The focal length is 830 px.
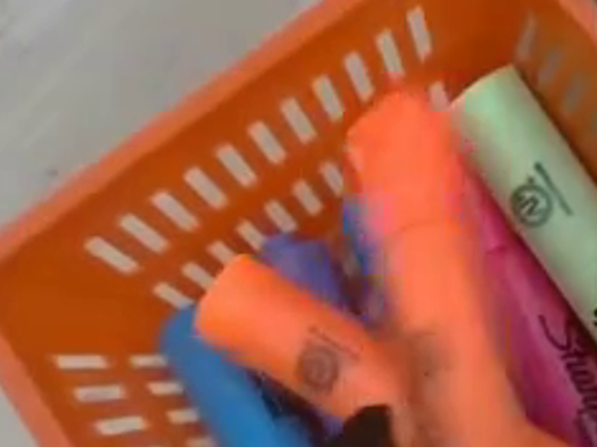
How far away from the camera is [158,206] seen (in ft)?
0.49

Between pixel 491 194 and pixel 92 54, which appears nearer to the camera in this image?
pixel 491 194

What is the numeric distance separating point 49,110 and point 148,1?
0.04 meters

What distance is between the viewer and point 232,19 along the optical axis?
0.21m

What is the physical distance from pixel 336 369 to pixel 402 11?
6.4cm

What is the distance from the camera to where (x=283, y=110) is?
0.15 meters

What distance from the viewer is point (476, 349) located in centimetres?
11.7

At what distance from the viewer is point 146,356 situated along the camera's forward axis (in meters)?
0.17

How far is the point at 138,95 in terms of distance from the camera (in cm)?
21.1

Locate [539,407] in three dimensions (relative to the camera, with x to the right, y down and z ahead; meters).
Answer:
(0.044, 0.034, 0.145)

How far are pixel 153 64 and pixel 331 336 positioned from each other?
0.312 ft

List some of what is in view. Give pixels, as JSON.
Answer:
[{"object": "orange marker", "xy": [443, 387]}]

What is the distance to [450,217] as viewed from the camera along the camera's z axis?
126mm

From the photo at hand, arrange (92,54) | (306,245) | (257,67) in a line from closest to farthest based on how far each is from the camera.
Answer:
1. (257,67)
2. (306,245)
3. (92,54)

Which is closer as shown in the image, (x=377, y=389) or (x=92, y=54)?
(x=377, y=389)

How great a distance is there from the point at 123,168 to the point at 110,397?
0.04m

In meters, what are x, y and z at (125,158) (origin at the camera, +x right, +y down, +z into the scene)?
(-0.027, -0.010, 0.141)

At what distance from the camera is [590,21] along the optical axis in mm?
129
